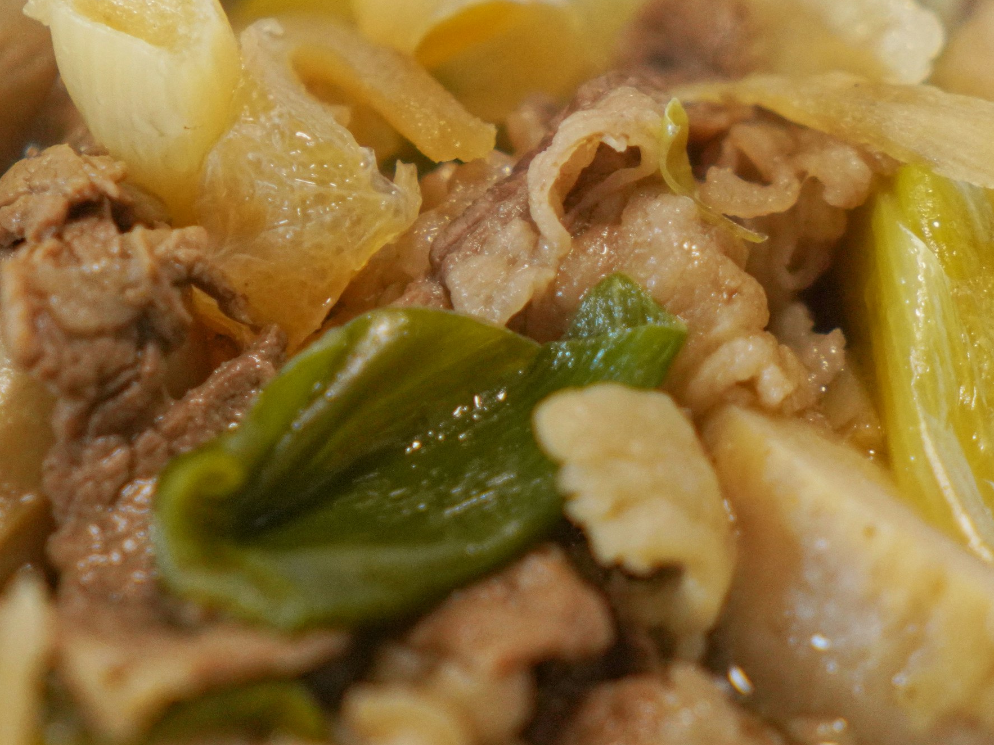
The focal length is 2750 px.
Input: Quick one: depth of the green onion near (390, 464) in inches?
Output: 6.7 inches
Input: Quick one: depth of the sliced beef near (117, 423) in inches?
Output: 6.9 inches
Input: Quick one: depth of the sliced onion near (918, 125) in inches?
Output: 7.7 inches
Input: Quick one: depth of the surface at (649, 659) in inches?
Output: 6.7 inches
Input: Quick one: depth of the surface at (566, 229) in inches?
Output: 7.3 inches
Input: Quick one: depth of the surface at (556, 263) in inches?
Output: 7.2 inches
